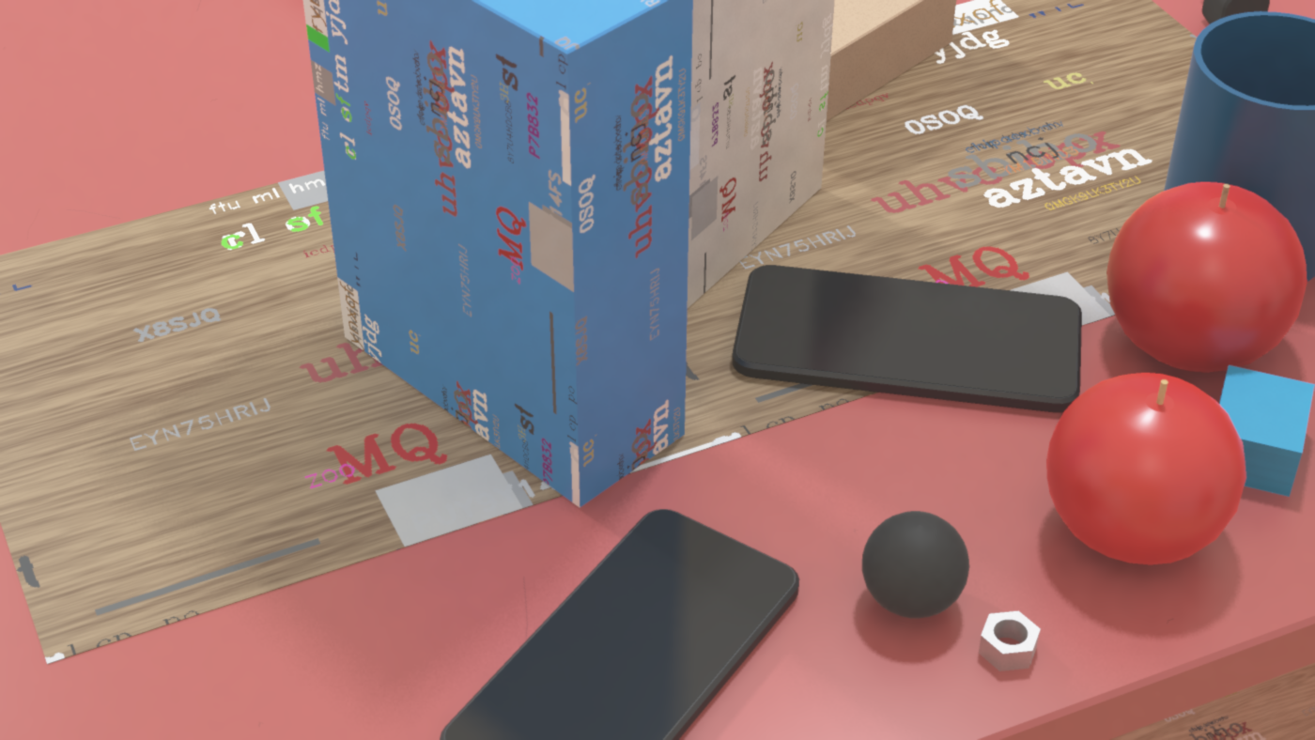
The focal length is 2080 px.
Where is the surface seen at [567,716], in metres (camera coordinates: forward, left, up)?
(0.735, 0.032, -0.122)

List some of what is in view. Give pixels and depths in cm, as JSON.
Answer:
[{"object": "phone", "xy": [910, 338], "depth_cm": 88.9}, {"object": "block", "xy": [1268, 424], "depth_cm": 82.7}]

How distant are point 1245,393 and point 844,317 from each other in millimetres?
170

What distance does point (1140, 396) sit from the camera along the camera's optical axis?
2.539ft

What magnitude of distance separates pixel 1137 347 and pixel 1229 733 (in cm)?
73.2

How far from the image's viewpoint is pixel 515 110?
28.35 inches

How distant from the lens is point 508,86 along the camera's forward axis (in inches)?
28.19

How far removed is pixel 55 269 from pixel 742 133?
31.4 centimetres

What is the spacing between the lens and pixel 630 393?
80.9cm

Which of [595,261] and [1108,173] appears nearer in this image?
[595,261]

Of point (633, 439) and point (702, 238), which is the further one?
point (702, 238)

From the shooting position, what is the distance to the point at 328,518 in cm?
81.8

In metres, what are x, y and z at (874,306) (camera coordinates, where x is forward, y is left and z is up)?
(0.905, -0.094, 0.028)

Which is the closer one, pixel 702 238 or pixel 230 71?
pixel 702 238

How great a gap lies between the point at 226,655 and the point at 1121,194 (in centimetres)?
47.2

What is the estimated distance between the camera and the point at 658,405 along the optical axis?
0.829 meters

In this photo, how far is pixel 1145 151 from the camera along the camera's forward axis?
1006 millimetres

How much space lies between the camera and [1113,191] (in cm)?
98.2
